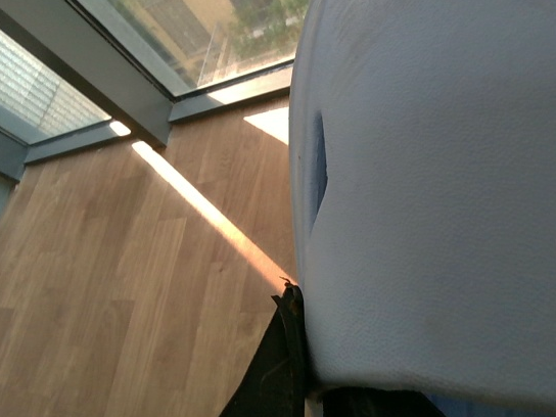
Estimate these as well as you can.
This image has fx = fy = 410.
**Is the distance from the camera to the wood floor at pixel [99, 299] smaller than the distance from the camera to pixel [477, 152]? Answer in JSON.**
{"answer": false}

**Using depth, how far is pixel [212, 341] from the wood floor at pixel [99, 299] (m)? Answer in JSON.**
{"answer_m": 0.428}

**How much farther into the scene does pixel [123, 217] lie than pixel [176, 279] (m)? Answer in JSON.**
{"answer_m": 0.237}

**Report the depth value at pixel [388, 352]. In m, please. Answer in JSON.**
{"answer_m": 0.065}

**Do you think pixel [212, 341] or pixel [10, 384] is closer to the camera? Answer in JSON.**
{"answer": "pixel [212, 341]"}

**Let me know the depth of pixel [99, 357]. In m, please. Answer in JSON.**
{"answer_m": 1.012}

